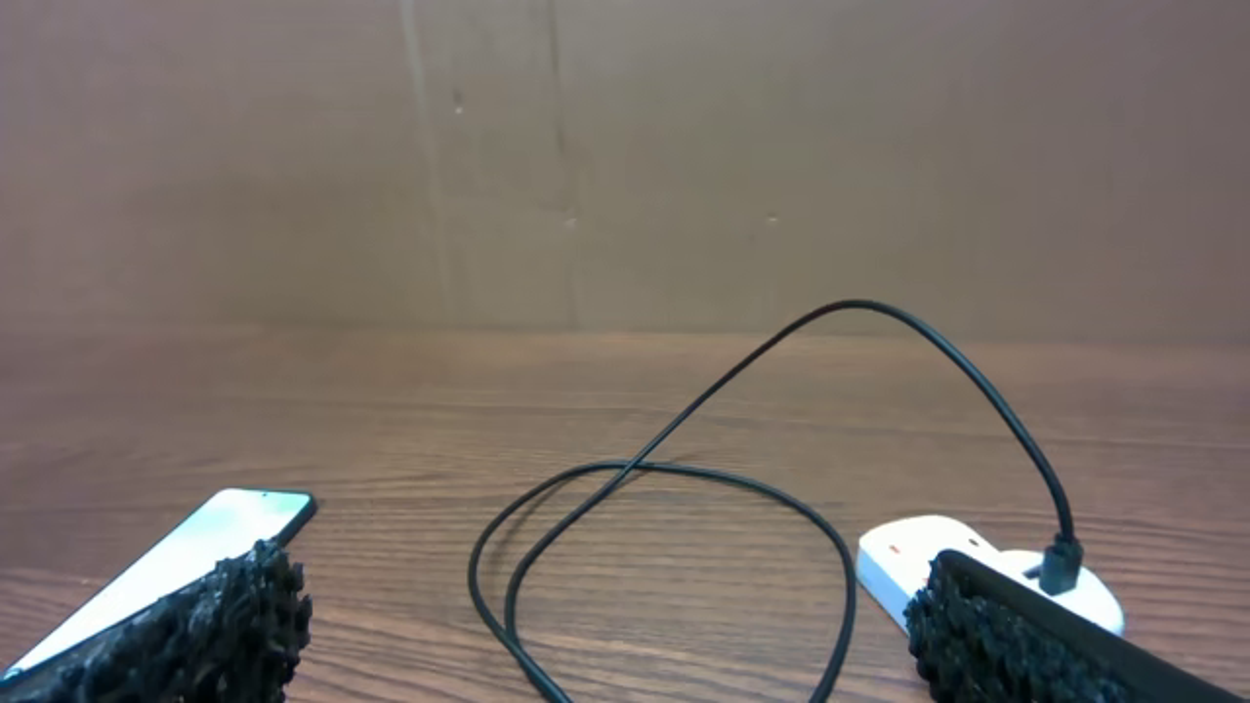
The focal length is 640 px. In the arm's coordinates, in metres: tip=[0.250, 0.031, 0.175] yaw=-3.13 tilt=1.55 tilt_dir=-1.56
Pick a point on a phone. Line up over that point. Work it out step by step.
Phone: at (198, 553)
Spot straight below the gripper: below the picture
Offset right in the picture ≈ -0.262 m
Offset up in the picture ≈ 0.211 m
Picture right, in the arm's axes = (cos(yaw), sin(yaw)) = (cos(-3.13), sin(-3.13)) = (-1.000, -0.012)
Picture up, in the arm's axes = (-sin(yaw), cos(yaw)) = (0.012, -1.000)
Move = offset right × picture right + offset up × picture up = -0.262 × (-1.000, -0.012) + 0.211 × (0.012, -1.000) = (0.265, -0.208) m
New position = tip + move = (0.250, 0.031) + (0.265, -0.208) = (0.515, -0.177) m
Distance to move = √(0.265² + (-0.208)²) = 0.337 m
Lined up before moving (within 0.02 m)? 0.337 ≥ 0.02, so no
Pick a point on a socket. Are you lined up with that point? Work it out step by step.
Socket: at (905, 541)
Spot straight below the gripper: below the picture
Offset right in the picture ≈ 0.136 m
Offset up in the picture ≈ 0.178 m
Picture right, in the arm's axes = (cos(yaw), sin(yaw)) = (cos(-3.13), sin(-3.13)) = (-1.000, -0.012)
Picture up, in the arm's axes = (-sin(yaw), cos(yaw)) = (0.012, -1.000)
Move = offset right × picture right + offset up × picture up = 0.136 × (-1.000, -0.012) + 0.178 × (0.012, -1.000) = (-0.134, -0.180) m
New position = tip + move = (0.250, 0.031) + (-0.134, -0.180) = (0.116, -0.149) m
Distance to move = √((-0.134)² + (-0.180)²) = 0.224 m
Lined up (within 0.02 m)? 0.224 ≥ 0.02, so no
